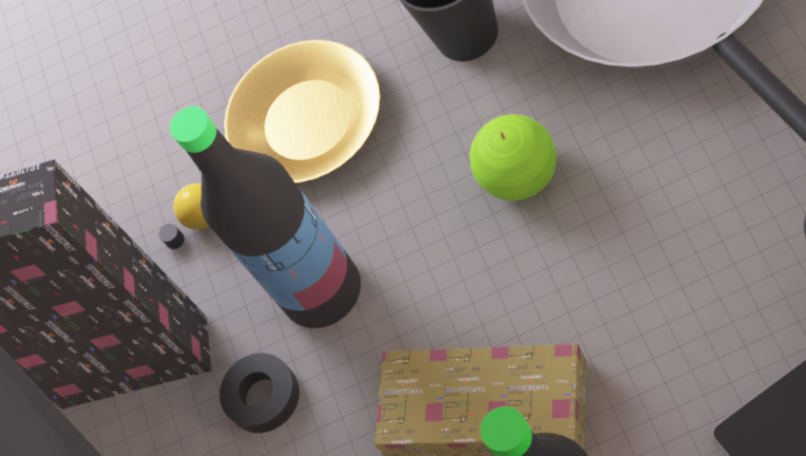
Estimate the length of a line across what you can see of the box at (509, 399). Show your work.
Real size: about 17.0 cm
Endpoints: (379, 405), (585, 397)
Size in pixels = sqrt((585 - 379)^2 + (405 - 397)^2) = 206 px
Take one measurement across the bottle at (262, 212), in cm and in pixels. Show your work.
Real size: about 7.4 cm
Endpoints: (226, 244), (296, 184)
Size in pixels = sqrt((296 - 226)^2 + (244 - 184)^2) = 92 px
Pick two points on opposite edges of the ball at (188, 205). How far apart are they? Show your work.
Real size: about 4.0 cm
Endpoints: (185, 186), (193, 229)
Size in pixels = sqrt((193 - 185)^2 + (229 - 186)^2) = 44 px
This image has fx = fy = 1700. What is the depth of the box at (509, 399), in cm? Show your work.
Distance from the camera = focal length * real size / size in pixels = 1700 * 17.0 / 206 = 140.3 cm
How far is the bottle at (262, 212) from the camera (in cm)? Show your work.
Distance from the camera = focal length * real size / size in pixels = 1700 * 7.4 / 92 = 136.7 cm
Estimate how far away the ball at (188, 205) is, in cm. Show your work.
Distance from the camera = focal length * real size / size in pixels = 1700 * 4.0 / 44 = 154.5 cm
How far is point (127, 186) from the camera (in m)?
1.63
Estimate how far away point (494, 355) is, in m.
1.40
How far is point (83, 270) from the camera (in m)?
1.32
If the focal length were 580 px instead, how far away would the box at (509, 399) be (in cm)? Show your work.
Distance from the camera = focal length * real size / size in pixels = 580 * 17.0 / 206 = 47.9 cm
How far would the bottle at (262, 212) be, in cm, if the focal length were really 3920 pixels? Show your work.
Distance from the camera = focal length * real size / size in pixels = 3920 * 7.4 / 92 = 315.3 cm
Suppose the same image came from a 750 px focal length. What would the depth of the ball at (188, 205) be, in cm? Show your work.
Distance from the camera = focal length * real size / size in pixels = 750 * 4.0 / 44 = 68.2 cm
